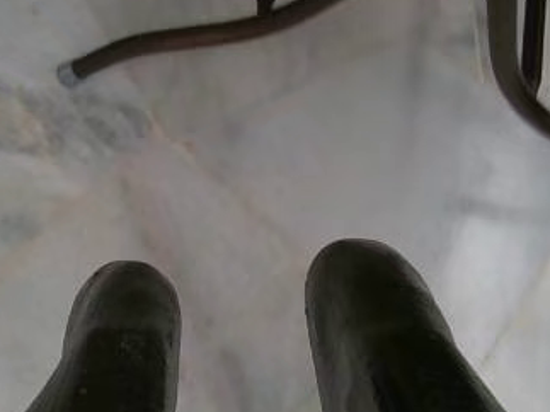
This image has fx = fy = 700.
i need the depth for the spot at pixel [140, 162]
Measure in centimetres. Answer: It's roughly 69.8 centimetres from the lens.
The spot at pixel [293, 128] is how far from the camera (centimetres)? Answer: 73.7 centimetres or so.
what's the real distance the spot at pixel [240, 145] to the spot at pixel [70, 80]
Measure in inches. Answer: It's about 7.5 inches.
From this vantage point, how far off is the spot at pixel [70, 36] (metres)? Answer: 0.734 metres or so.
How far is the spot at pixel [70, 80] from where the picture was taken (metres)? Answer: 0.709 metres from the camera.
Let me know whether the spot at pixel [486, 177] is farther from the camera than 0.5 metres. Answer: Yes.
